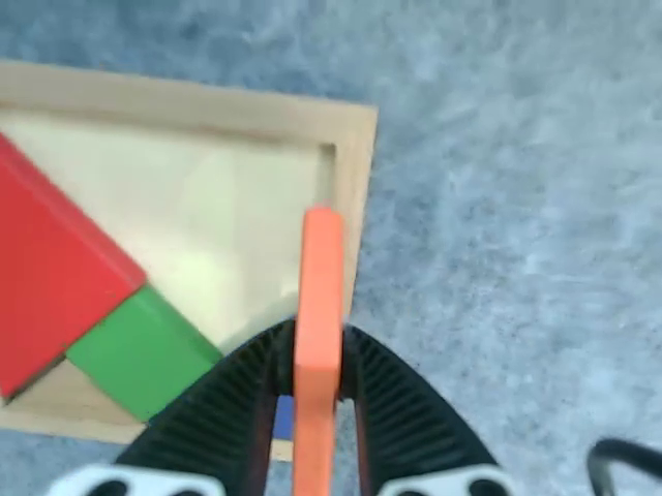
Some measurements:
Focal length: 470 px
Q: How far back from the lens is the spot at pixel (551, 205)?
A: It's 134 mm away.
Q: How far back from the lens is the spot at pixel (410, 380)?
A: It's 101 mm away.
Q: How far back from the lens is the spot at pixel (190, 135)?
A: It's 127 mm away.
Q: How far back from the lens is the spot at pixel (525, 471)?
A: It's 171 mm away.
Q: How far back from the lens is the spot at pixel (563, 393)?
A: It's 158 mm away.
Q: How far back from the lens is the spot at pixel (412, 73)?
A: It's 122 mm away.
